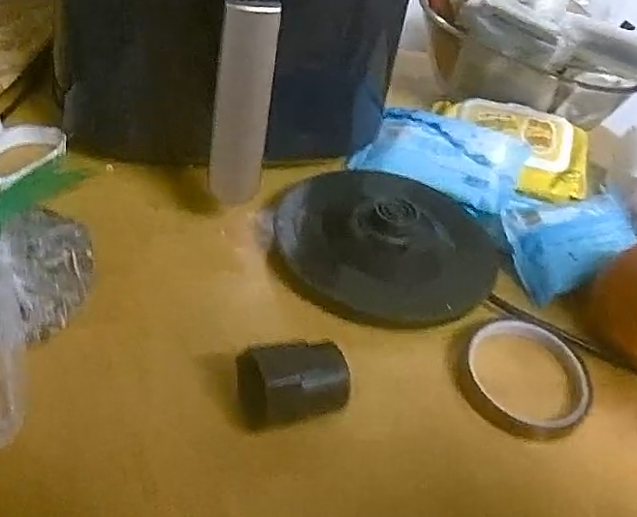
the spot at pixel (201, 342) camera distance	0.36m
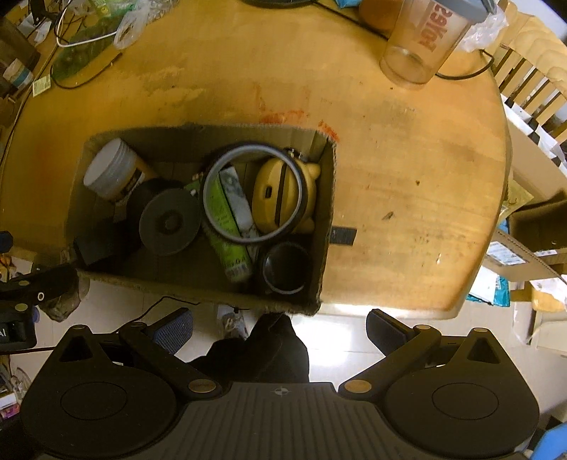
the spot at pixel (216, 118) camera distance	0.24m
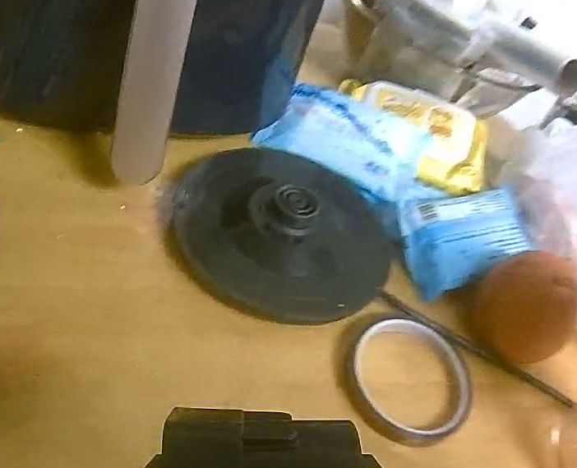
the spot at pixel (546, 455) camera distance	0.33m
